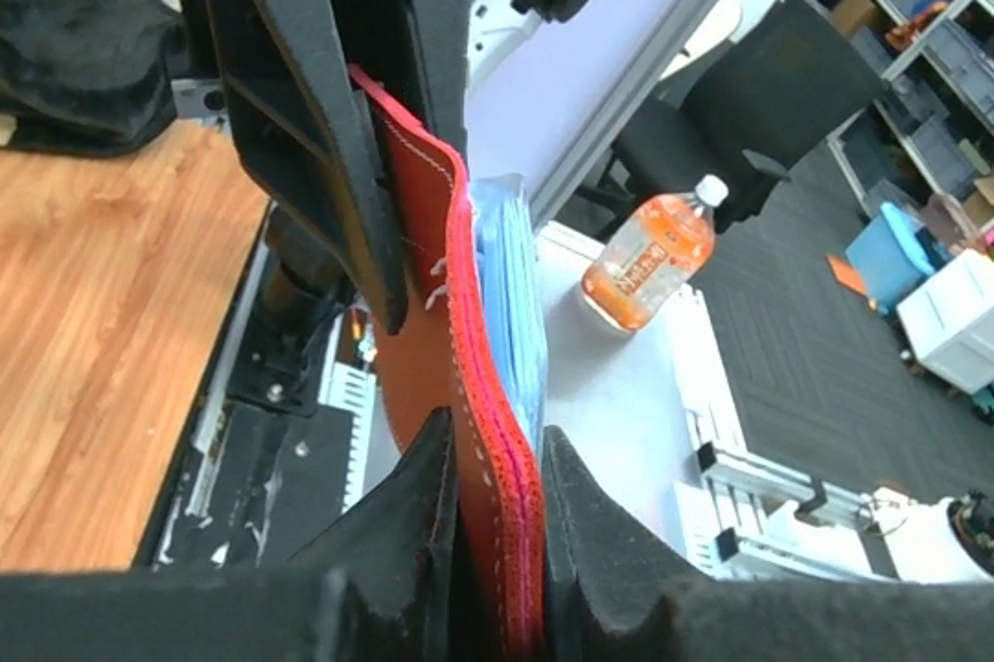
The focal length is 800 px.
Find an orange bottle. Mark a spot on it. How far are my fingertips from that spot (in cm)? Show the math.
Where the fingertips would meet: pixel (507, 425), depth ≈ 14.9 cm
Orange bottle: pixel (656, 252), depth ≈ 87.9 cm
Ahead = object depth - fingertip depth = 87.9 - 14.9 = 73.0 cm
Right of the fingertips ≈ 16.1 cm
Down from the fingertips ≈ -10.0 cm
Total distance = √(ahead² + right² + down²) = √(73.0² + 16.1² + (-10.0)²) = 75.4 cm
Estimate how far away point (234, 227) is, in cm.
72.8
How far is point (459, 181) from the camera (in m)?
0.13
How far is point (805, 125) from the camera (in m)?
2.45
